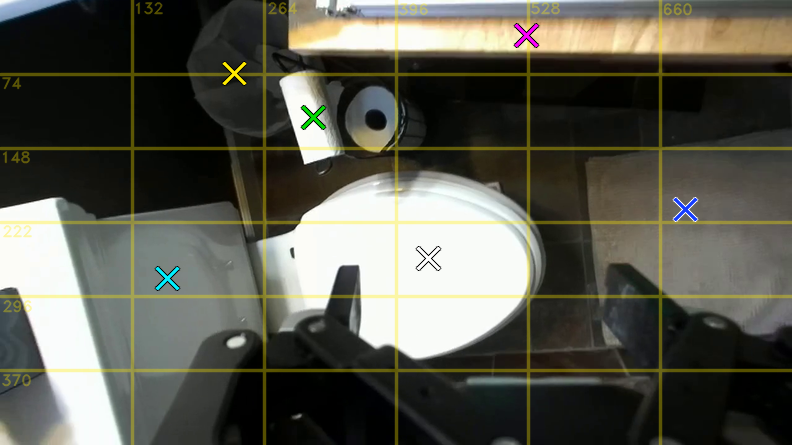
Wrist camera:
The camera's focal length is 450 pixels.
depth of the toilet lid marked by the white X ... 0.821 m
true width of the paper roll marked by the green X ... 0.057 m
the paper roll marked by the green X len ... 0.118 m
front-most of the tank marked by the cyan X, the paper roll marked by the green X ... the paper roll
